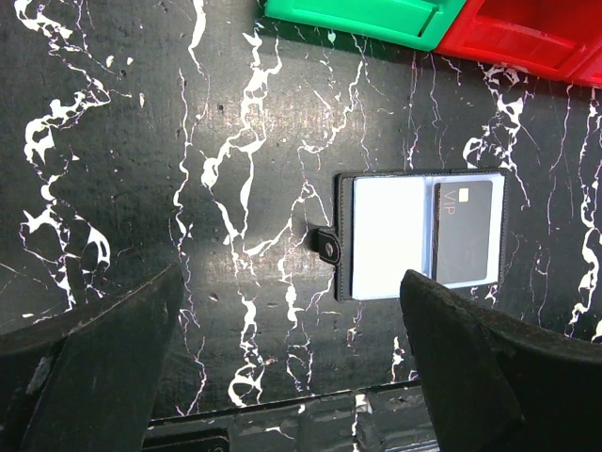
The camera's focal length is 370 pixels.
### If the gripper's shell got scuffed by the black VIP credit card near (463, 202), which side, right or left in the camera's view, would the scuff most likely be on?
right

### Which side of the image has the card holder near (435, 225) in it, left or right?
right

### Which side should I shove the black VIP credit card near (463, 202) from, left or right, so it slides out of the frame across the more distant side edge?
right

